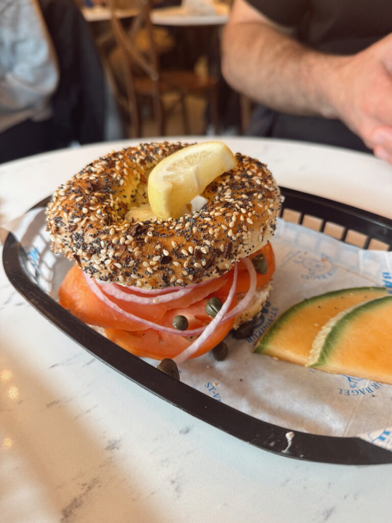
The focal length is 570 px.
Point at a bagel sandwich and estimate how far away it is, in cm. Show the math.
Pixel: (166, 254)
Edges: (51, 238), (274, 266)
Apparent size = √((274 - 51)² + (266 - 238)²) = 225 px
True size ≈ 11.0 cm
Distance from the camera = focal length × true size / apparent size = 570 × 11.0 / 225 = 27.9 cm
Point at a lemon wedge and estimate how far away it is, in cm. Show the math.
Pixel: (187, 176)
Edges: (150, 205), (226, 145)
Apparent size = √((226 - 150)² + (205 - 145)²) = 97 px
True size ≈ 4.7 cm
Distance from the camera = focal length × true size / apparent size = 570 × 4.7 / 97 = 27.6 cm
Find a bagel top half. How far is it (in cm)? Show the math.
Pixel: (156, 238)
Edges: (48, 223), (275, 217)
Apparent size = √((275 - 48)² + (223 - 217)²) = 227 px
True size ≈ 10.9 cm
Distance from the camera = focal length × true size / apparent size = 570 × 10.9 / 227 = 27.4 cm
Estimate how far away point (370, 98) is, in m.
0.365
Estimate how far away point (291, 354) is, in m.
0.280
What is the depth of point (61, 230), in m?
0.280
